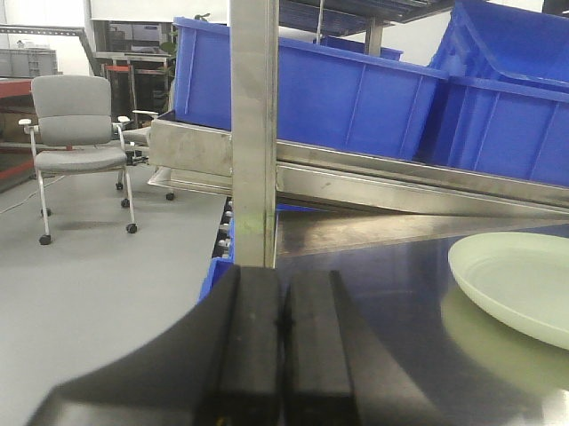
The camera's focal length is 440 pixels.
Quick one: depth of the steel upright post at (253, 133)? roughly 0.612 m
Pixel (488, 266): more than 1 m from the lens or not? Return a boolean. false
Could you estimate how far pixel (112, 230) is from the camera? roughly 2.466 m
